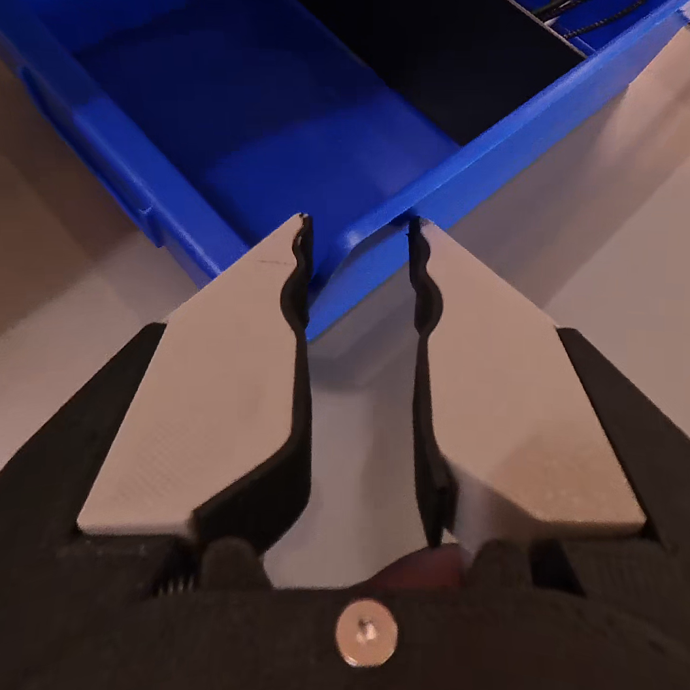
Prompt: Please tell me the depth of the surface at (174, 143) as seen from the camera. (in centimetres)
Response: 22.8

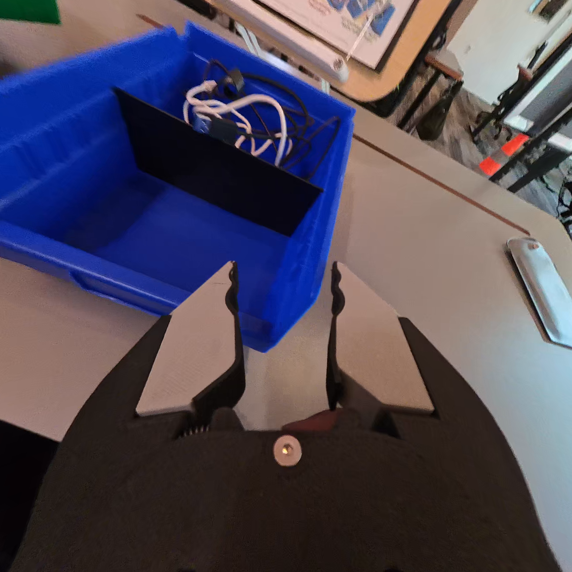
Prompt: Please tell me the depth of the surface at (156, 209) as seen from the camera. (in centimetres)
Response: 24.5

